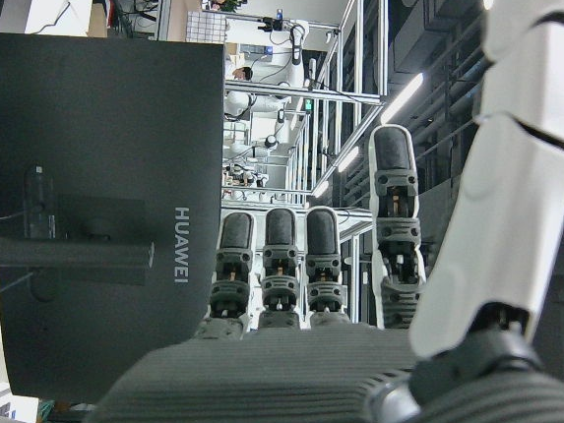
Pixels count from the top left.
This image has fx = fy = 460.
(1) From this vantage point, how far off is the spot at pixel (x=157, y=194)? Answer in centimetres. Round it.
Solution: 62 cm
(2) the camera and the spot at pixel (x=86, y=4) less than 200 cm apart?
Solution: yes
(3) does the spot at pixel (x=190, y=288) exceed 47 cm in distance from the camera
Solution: yes
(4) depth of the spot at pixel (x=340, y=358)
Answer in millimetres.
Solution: 116 mm
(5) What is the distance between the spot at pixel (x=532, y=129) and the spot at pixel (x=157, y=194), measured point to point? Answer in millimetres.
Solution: 570 mm
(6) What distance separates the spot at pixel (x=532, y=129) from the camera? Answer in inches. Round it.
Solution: 4 in
